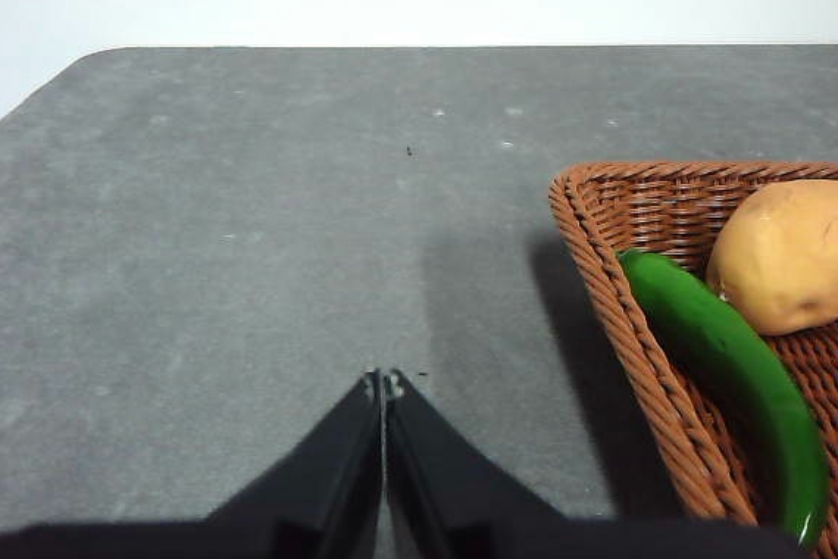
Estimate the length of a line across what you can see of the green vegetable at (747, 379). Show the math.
True size: about 2.9 cm
Edge pixels: (714, 401), (779, 360)
Size in pixels = sqrt((779 - 714)^2 + (401 - 360)^2) = 77 px
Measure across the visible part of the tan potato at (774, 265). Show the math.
True size: about 6.9 cm
Edge pixels: (774, 184), (774, 334)
Size in pixels = 334 - 184 = 150 px
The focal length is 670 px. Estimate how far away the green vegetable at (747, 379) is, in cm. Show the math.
Depth = focal length * true size / size in pixels = 670 * 2.9 / 77 = 25.2 cm
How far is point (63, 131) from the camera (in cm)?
53.6
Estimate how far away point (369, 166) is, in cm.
48.3
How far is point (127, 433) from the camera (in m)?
0.276
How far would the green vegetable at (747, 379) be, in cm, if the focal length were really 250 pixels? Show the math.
Depth = focal length * true size / size in pixels = 250 * 2.9 / 77 = 9.4 cm
